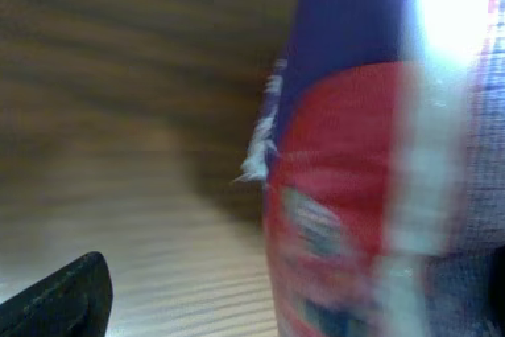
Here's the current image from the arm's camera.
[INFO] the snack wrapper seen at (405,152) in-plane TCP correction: right by 2 cm / up by 3 cm
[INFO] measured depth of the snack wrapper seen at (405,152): 8 cm
